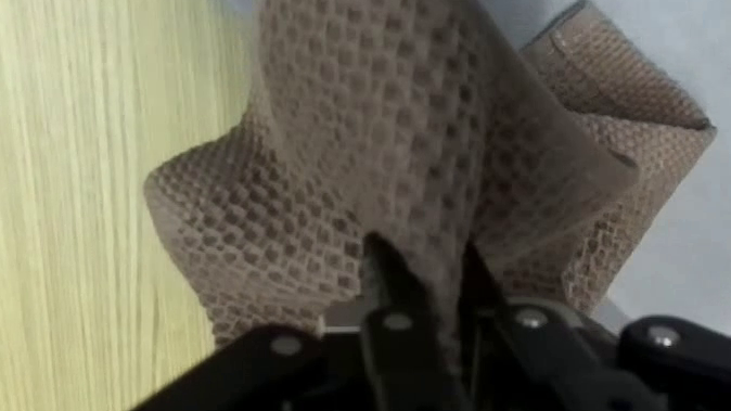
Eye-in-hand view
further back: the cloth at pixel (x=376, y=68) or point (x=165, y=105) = Point (x=165, y=105).
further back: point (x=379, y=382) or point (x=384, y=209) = Point (x=384, y=209).
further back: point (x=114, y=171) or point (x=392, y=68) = Point (x=114, y=171).
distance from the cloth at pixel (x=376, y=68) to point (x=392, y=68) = 3 mm.
